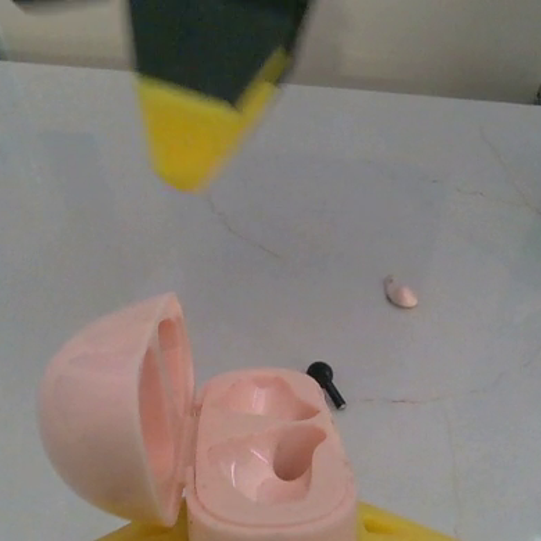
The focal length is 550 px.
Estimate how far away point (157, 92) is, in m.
0.18
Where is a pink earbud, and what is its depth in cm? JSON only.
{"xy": [401, 292], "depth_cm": 37.4}
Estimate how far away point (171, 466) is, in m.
0.07
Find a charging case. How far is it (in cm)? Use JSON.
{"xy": [268, 507], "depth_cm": 6.1}
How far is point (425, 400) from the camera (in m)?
0.32
